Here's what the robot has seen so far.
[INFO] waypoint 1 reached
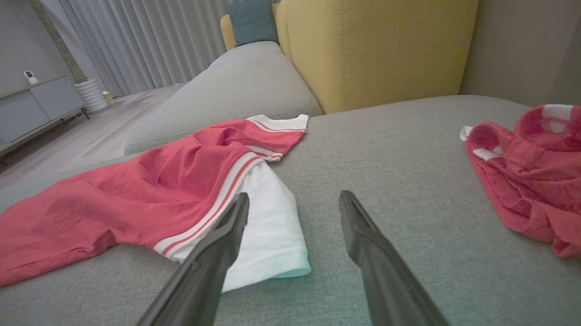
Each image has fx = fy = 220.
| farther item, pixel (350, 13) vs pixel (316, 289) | pixel (350, 13) |
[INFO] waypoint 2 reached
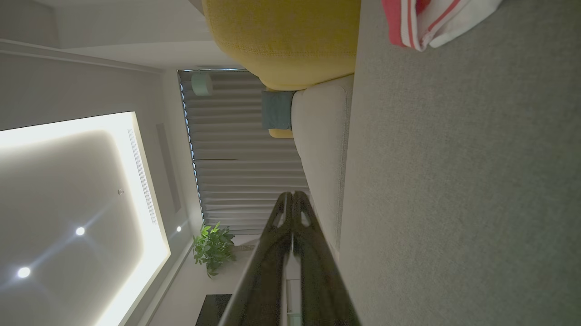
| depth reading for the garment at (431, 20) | 148 millimeters |
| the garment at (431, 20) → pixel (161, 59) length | 2937 millimeters |
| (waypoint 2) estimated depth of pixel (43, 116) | 1676 millimeters |
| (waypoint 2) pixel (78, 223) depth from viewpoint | 2101 millimeters |
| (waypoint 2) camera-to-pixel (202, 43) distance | 1663 millimeters |
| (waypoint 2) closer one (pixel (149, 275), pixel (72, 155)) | pixel (72, 155) |
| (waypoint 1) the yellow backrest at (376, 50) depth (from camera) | 440 millimeters |
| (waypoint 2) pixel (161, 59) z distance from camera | 2371 millimeters |
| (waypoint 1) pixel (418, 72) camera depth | 468 millimeters |
